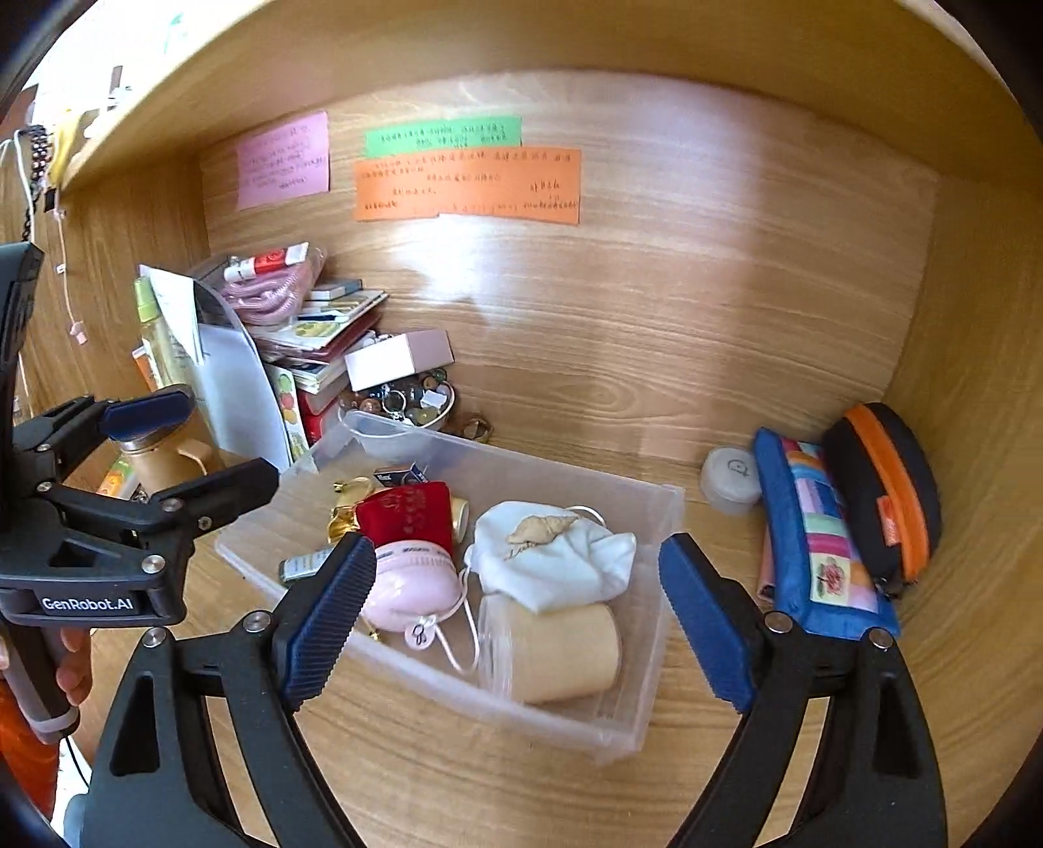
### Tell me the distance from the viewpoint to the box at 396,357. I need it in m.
0.318 m

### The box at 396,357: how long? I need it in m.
0.097 m

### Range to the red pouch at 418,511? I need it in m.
0.270 m

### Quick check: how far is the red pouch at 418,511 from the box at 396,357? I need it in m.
0.129 m

